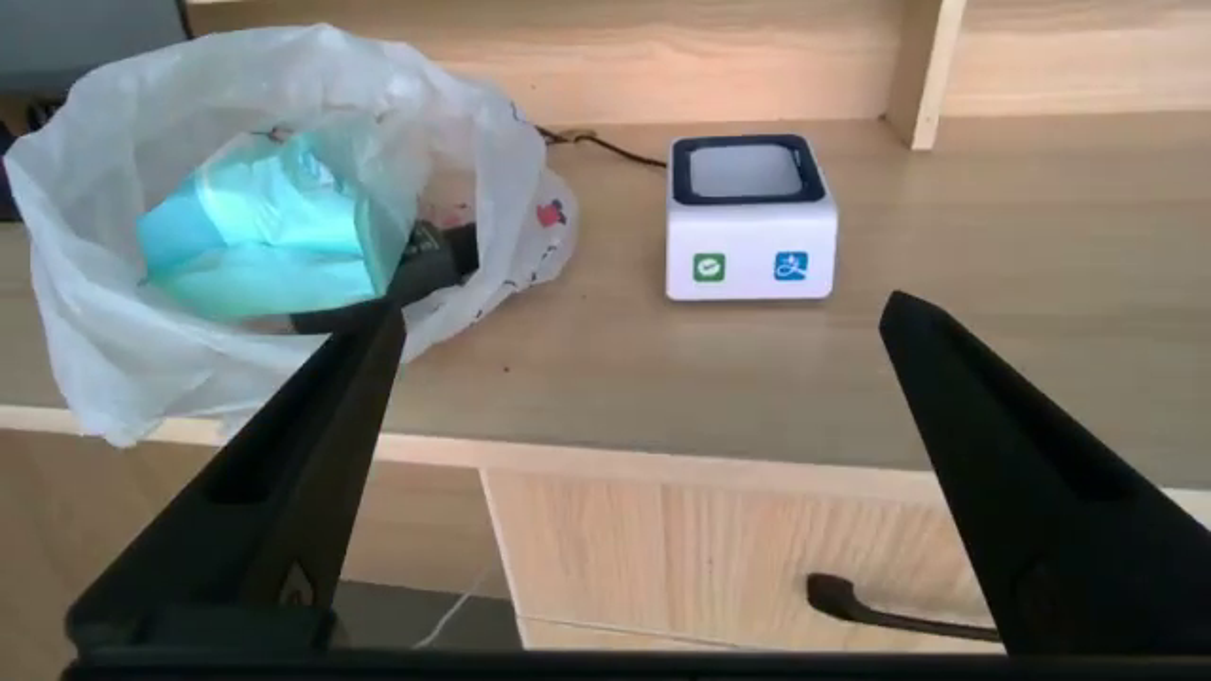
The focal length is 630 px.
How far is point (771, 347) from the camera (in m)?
0.346
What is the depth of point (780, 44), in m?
0.624
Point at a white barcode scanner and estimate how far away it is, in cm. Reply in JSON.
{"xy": [750, 199], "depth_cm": 35.4}
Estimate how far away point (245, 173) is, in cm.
28.7
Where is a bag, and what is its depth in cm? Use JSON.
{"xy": [148, 362], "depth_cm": 27.5}
